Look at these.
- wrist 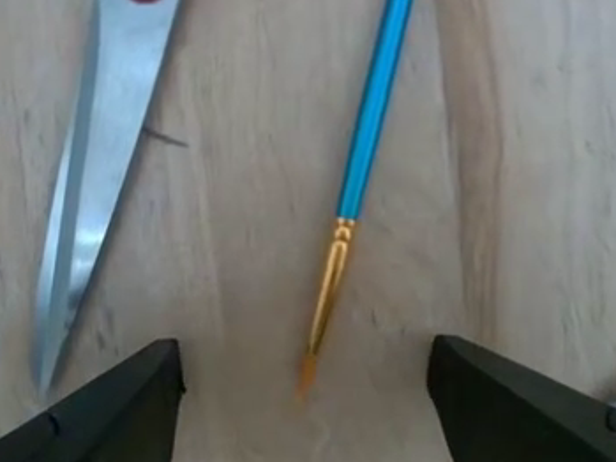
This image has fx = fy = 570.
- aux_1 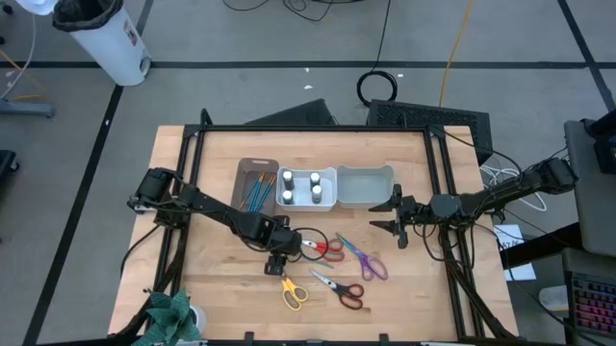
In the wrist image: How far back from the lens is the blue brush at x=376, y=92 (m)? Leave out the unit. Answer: 0.088
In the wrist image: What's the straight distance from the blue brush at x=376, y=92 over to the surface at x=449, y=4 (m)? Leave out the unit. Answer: 0.017
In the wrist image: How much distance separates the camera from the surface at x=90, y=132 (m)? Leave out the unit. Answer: 0.086
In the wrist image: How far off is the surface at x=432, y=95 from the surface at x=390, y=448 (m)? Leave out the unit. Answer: 0.056
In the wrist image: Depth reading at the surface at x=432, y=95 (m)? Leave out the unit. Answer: 0.090
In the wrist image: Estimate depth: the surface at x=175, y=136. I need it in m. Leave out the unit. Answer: 0.087
